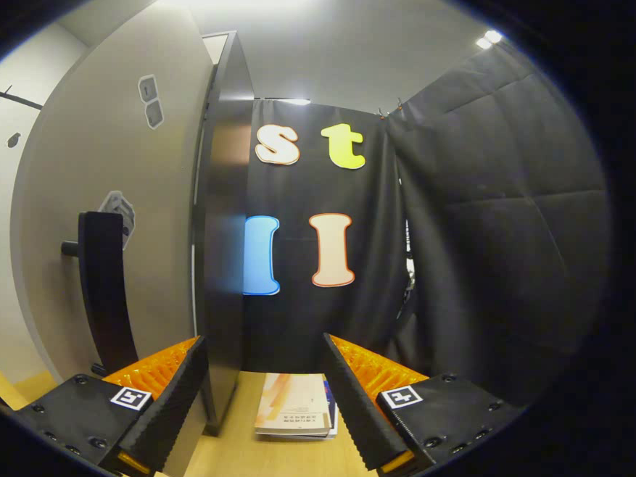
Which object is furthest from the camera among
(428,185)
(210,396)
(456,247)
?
(428,185)

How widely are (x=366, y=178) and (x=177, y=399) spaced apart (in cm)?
100.9

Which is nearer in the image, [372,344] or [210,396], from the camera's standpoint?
[210,396]

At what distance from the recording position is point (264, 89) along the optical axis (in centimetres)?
89.6

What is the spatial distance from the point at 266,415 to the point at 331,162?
1.018 meters

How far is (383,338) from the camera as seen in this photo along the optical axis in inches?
34.53

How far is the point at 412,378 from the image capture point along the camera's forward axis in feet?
0.286

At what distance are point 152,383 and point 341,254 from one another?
83.6cm

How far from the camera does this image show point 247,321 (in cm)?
73.4

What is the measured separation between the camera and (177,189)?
0.227 m

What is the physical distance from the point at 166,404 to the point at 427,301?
838mm

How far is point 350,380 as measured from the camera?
9.0cm

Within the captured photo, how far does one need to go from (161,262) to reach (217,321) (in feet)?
0.631

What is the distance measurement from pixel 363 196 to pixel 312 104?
0.560m

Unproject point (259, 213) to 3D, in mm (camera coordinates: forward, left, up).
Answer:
(788, 206, 102)

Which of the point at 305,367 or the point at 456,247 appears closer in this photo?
the point at 456,247

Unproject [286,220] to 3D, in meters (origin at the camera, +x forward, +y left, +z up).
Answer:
(0.824, 0.112, 0.073)

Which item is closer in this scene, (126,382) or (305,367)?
(126,382)

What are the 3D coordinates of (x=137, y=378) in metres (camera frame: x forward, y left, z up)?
(0.063, 0.079, -0.076)

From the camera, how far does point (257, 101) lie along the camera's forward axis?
2.689ft

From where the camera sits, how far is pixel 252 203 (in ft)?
2.565

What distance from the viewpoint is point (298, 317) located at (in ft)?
2.644

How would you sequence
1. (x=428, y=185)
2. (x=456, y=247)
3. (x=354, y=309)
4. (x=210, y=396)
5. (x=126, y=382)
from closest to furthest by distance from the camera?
(x=126, y=382), (x=210, y=396), (x=456, y=247), (x=428, y=185), (x=354, y=309)
